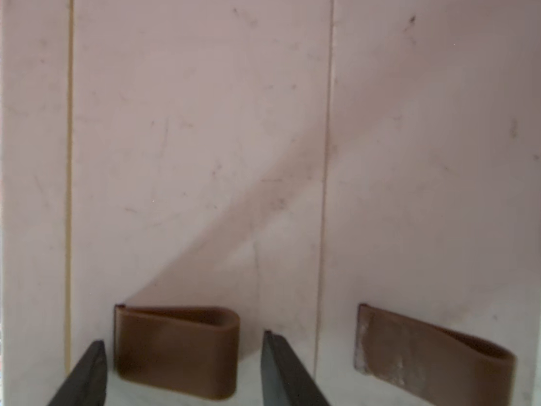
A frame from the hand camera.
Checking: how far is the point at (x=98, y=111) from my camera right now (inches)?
It's about 3.2in away.
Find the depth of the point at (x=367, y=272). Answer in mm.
It's roughly 112mm from the lens.
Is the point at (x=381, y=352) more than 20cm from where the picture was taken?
nope
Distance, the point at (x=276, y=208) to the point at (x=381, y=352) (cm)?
The distance is about 5.0cm.
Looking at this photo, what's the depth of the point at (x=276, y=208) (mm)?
Depth: 102mm.
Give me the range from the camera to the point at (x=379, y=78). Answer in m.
Close to 0.105m.
